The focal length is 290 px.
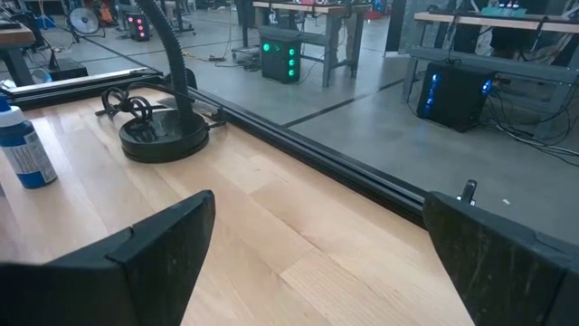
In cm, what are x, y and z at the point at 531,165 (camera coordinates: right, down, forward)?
(161.1, 0.8, 193.0)

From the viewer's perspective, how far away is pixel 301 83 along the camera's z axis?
11.135ft

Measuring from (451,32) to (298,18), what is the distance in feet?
6.135

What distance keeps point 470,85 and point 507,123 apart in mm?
686

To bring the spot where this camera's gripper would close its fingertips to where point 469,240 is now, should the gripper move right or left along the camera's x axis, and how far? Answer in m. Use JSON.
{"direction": "right", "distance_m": 0.040}

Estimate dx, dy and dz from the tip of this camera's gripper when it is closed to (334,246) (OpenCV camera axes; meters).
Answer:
(0.034, 0.063, 0.179)

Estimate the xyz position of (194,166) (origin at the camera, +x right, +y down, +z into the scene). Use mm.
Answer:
(-133, 3, 411)

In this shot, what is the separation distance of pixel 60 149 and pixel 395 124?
93.63 inches

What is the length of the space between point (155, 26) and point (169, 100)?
172 mm

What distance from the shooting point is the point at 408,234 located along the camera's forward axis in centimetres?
30.4

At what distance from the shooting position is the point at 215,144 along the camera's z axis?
0.467m

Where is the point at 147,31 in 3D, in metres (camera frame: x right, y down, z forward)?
(-2.360, -2.217, 4.863)

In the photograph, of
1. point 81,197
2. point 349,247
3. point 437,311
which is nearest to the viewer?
point 437,311

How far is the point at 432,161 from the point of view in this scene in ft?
6.425

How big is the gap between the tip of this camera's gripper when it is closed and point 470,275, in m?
0.051

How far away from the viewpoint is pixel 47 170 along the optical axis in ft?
1.198

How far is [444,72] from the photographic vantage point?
2.253 m

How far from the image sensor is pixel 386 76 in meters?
3.643

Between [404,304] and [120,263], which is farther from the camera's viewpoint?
[404,304]

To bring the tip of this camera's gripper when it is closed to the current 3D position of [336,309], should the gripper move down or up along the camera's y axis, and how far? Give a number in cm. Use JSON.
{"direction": "down", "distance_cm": 9.6}

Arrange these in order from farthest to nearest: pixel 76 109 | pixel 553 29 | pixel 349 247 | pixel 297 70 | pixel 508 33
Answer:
pixel 297 70 → pixel 508 33 → pixel 553 29 → pixel 76 109 → pixel 349 247

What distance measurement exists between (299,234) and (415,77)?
2.909 m

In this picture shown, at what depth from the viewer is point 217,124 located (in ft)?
1.651

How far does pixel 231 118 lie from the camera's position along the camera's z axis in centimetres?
53.0

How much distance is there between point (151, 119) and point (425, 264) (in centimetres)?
43.6

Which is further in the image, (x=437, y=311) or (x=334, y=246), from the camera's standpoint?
(x=334, y=246)

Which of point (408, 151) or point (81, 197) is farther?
point (408, 151)
